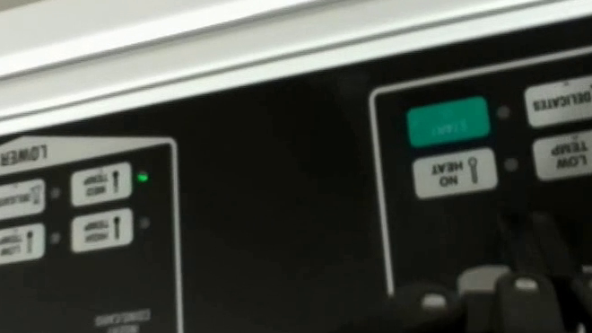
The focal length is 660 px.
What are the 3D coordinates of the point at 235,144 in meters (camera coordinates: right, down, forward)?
(-0.018, -0.007, 0.214)

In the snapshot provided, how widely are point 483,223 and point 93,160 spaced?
0.133m

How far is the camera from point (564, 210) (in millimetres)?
170

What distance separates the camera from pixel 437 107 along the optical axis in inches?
7.46

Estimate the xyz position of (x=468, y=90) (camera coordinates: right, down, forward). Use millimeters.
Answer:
(50, -22, 187)

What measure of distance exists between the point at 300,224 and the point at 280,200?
0.40 inches

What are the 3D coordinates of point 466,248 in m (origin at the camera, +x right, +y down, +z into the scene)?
(0.048, 0.023, 0.179)

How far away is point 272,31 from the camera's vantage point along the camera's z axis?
21.7 cm

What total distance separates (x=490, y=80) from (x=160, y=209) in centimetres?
11.2

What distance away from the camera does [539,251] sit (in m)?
0.137

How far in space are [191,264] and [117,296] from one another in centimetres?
2.8

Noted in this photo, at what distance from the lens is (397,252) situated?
187 mm

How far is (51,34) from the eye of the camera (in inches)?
9.88

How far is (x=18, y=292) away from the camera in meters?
0.237

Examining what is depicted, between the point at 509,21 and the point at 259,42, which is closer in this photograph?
the point at 509,21

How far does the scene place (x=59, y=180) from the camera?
238 mm

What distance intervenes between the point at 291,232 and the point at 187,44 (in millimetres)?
75

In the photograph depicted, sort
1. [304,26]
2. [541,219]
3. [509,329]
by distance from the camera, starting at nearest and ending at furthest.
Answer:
[509,329] < [541,219] < [304,26]

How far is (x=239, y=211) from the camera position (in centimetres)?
20.9

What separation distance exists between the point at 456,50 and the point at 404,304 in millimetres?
99

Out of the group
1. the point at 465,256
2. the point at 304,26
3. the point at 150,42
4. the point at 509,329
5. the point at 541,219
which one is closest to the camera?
the point at 509,329

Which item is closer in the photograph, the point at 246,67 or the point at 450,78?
the point at 450,78
